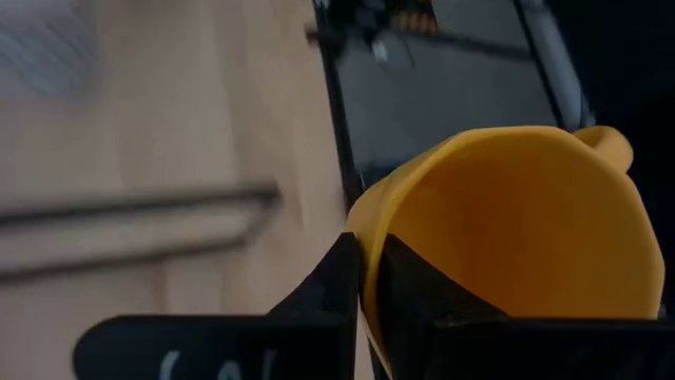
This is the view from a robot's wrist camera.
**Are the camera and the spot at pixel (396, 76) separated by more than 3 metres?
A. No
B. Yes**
A. No

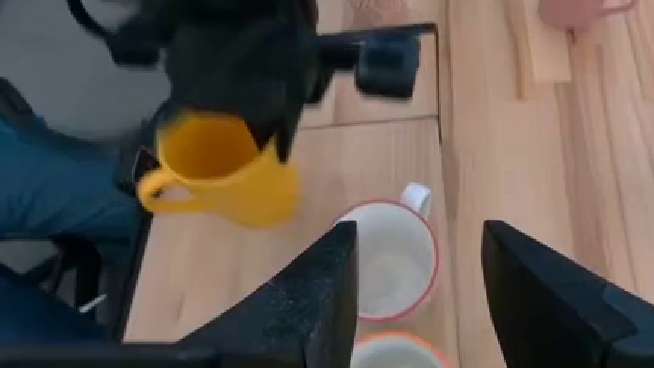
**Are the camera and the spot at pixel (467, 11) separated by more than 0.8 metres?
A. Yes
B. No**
B. No

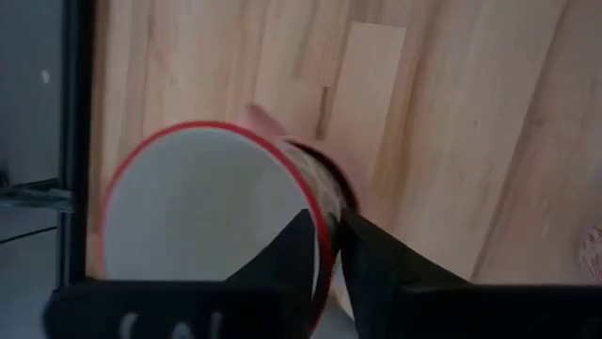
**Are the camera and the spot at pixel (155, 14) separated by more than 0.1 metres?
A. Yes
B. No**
A. Yes

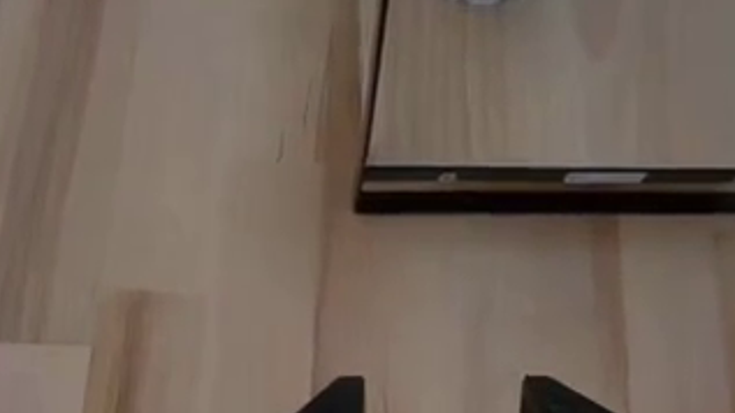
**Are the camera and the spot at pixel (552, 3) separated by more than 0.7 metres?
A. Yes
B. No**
B. No

